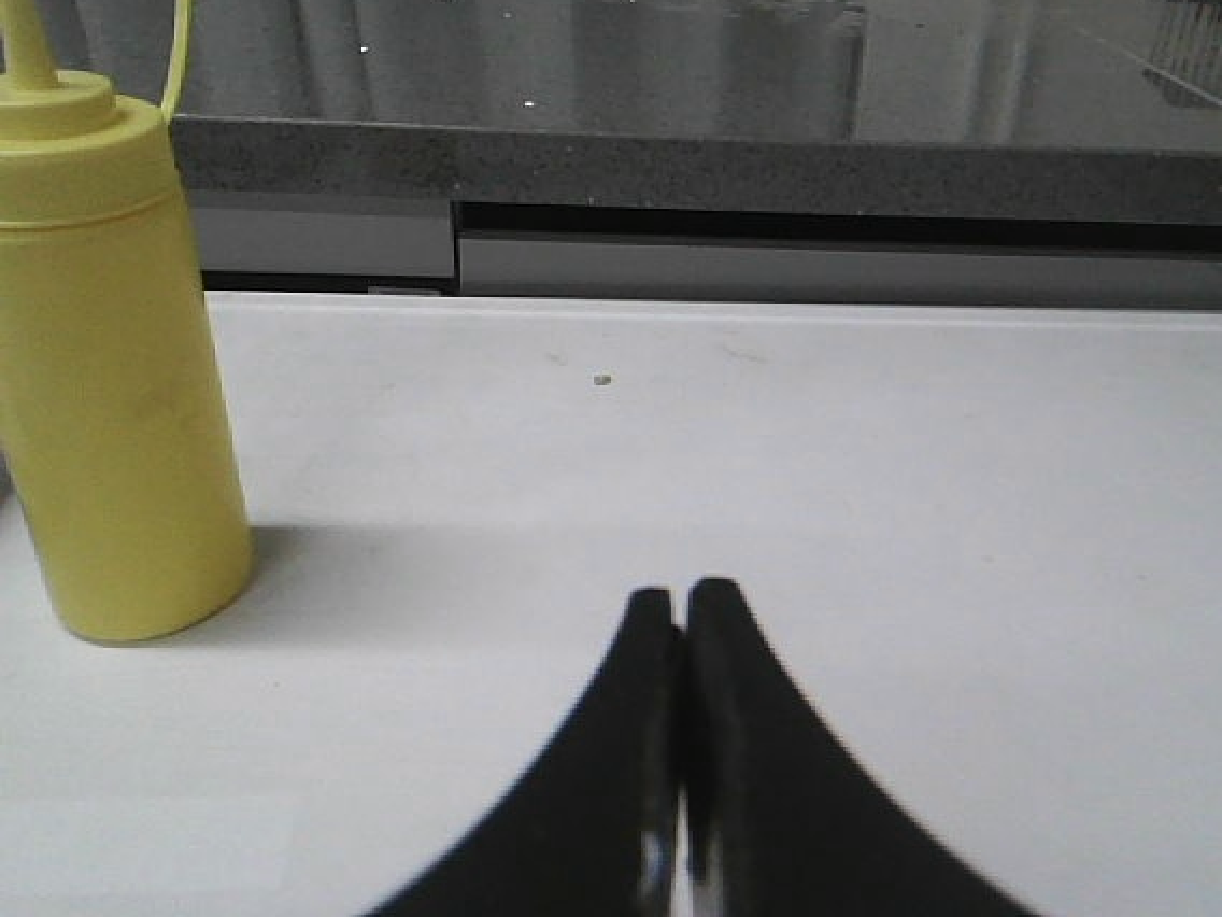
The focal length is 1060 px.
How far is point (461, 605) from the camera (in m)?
0.370
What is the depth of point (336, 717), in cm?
32.4
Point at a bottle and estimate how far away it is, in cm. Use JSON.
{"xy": [117, 448], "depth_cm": 31.1}
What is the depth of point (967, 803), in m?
0.307
